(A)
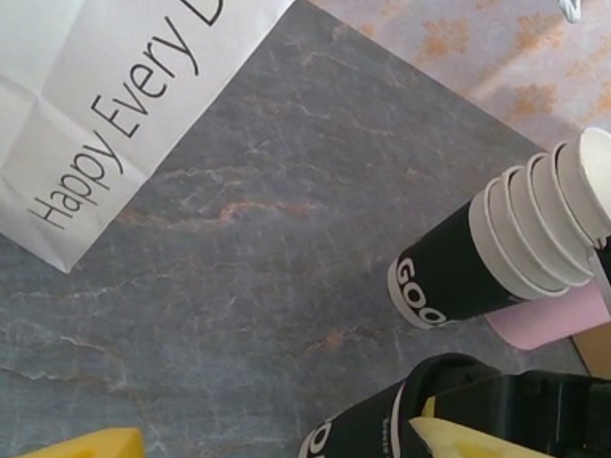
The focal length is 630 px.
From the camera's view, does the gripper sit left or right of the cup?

left

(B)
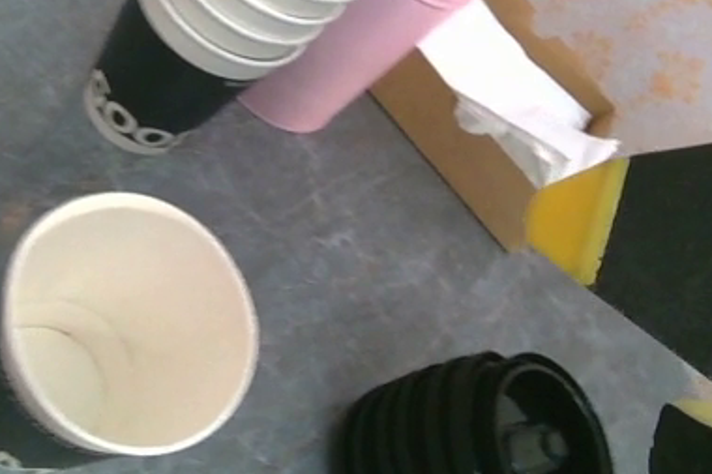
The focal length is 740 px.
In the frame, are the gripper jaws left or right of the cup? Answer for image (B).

right

